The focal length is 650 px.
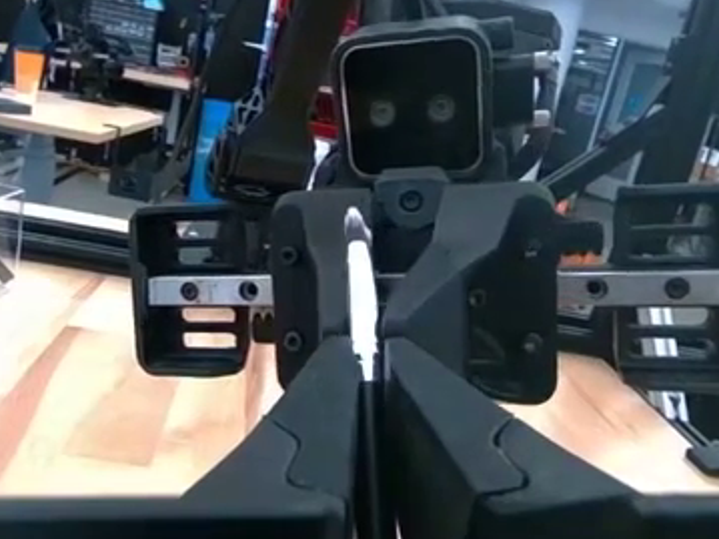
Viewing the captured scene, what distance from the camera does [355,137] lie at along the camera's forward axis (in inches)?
8.21

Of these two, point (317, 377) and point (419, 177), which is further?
point (419, 177)

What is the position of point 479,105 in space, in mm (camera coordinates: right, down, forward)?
(37, -51, 203)

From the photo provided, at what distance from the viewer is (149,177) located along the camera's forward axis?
211.3 centimetres

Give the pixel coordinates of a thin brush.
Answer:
[361,323]

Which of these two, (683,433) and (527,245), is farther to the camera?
(683,433)

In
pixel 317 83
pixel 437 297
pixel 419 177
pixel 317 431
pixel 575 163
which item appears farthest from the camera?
pixel 575 163

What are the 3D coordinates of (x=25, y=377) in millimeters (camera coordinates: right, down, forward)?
(-205, 66, 382)

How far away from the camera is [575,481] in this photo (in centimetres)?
6.3

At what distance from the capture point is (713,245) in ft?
0.61

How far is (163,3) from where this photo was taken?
3.84m

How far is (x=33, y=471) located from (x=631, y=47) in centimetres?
462.8

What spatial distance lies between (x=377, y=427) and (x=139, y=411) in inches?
12.49

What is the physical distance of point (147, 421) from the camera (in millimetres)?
369

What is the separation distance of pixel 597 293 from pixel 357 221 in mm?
73

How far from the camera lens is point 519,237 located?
0.18 meters

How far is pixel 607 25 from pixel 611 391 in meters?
4.33

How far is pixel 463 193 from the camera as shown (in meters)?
0.18
